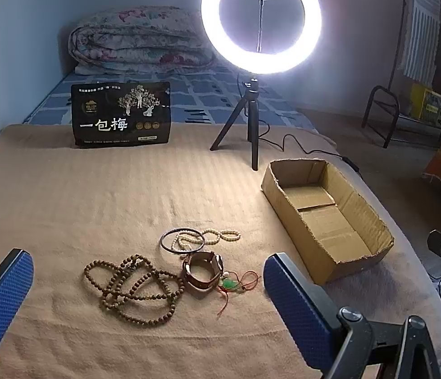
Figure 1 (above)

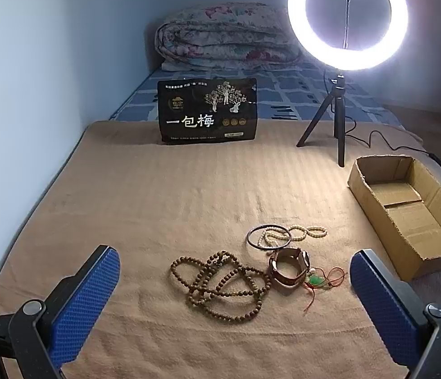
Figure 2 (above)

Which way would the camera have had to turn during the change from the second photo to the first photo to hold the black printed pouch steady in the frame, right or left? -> left
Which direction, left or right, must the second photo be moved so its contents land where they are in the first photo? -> left
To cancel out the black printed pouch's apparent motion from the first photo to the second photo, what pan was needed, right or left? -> right
